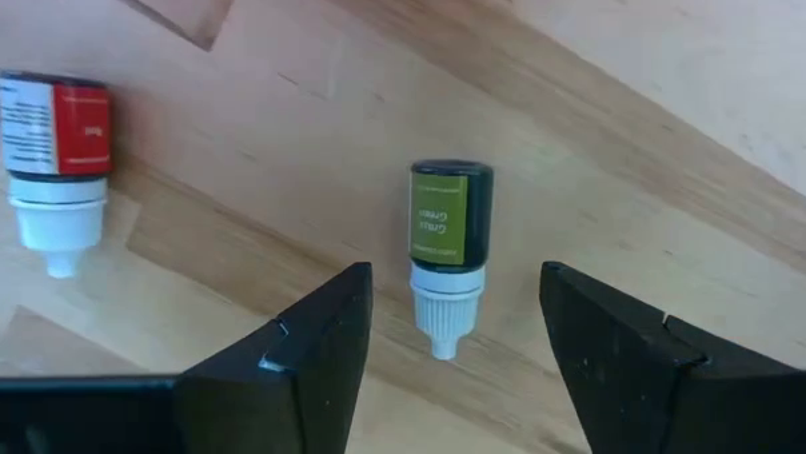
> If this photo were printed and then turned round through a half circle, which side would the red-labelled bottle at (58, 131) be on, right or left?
right
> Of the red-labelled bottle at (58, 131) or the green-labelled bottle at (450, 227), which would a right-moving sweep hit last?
the green-labelled bottle
